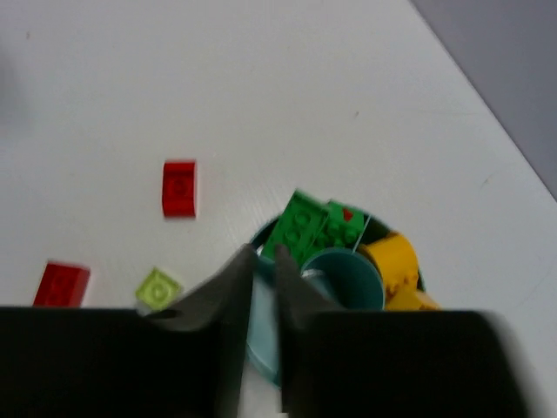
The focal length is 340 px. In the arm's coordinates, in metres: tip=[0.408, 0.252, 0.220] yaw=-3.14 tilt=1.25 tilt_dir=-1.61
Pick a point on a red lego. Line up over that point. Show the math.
Red lego: pixel (63, 285)
Where the gripper would land: (249, 301)
Offset right in the picture: about -0.170 m
Offset up in the picture: about 0.008 m
Picture right, in the arm's axes = (cos(yaw), sin(yaw)) = (cos(-3.14), sin(-3.14)) = (-1.000, -0.002)
Picture up, in the arm's axes = (-sin(yaw), cos(yaw)) = (0.002, -1.000)
Move = offset right * picture right + offset up * picture up = -0.170 * (-1.000, -0.002) + 0.008 * (0.002, -1.000) = (0.170, -0.008) m
Goal = tip + move = (0.408, 0.252) + (0.170, -0.008) = (0.578, 0.244) m
Distance to move = sqrt(0.170^2 + (-0.008)^2) = 0.170 m
Already lined up (within 0.02 m)? 0.170 >= 0.02, so no
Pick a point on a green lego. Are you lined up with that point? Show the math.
Green lego: pixel (157, 291)
Where the gripper would land: (249, 301)
Offset right in the picture: about -0.085 m
Offset up in the picture: about 0.005 m
Picture right, in the arm's axes = (cos(yaw), sin(yaw)) = (cos(-3.14), sin(-3.14)) = (-1.000, -0.002)
Picture up, in the arm's axes = (-sin(yaw), cos(yaw)) = (0.002, -1.000)
Move = offset right * picture right + offset up * picture up = -0.085 * (-1.000, -0.002) + 0.005 * (0.002, -1.000) = (0.085, -0.005) m
Goal = tip + move = (0.408, 0.252) + (0.085, -0.005) = (0.493, 0.247) m
Distance to move = sqrt(0.085^2 + (-0.005)^2) = 0.085 m
Lined up (within 0.02 m)? 0.085 >= 0.02, so no
